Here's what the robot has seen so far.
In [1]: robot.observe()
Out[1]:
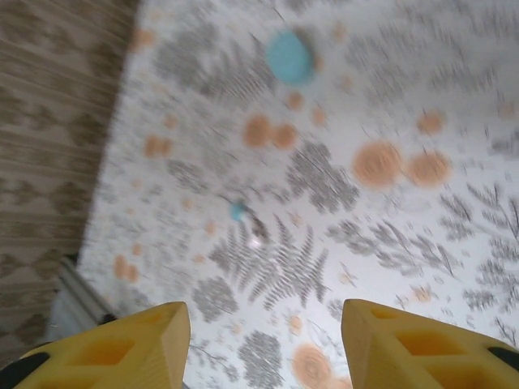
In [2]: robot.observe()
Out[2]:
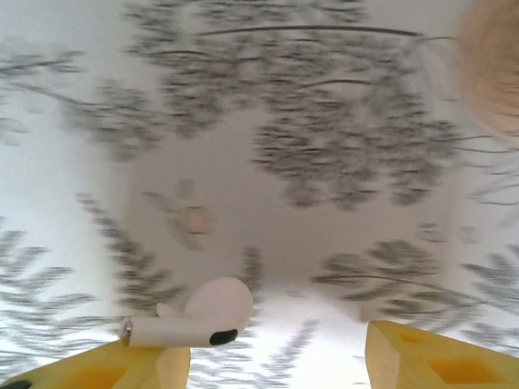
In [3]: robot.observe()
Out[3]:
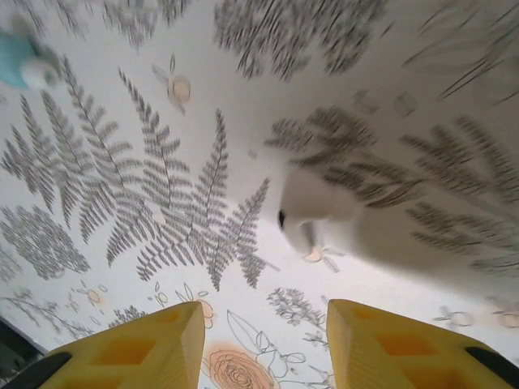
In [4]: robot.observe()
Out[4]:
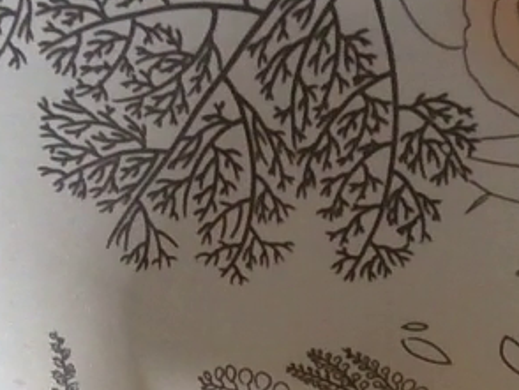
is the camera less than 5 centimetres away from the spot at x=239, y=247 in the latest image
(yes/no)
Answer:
No.
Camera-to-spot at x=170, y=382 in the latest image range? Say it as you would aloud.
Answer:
Nine centimetres.
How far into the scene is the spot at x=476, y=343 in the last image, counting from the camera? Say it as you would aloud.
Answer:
Eight centimetres.
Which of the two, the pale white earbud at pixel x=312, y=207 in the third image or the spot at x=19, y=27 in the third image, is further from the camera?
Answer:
The spot at x=19, y=27 in the third image.
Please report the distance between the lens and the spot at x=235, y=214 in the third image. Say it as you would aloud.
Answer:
Twelve centimetres.
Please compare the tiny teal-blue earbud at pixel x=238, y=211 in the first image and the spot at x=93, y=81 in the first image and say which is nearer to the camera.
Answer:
The tiny teal-blue earbud at pixel x=238, y=211 in the first image.
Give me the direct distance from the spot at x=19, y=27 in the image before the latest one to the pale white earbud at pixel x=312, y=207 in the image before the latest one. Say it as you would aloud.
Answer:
Fourteen centimetres.
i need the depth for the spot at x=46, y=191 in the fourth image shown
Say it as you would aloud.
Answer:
Eight centimetres.
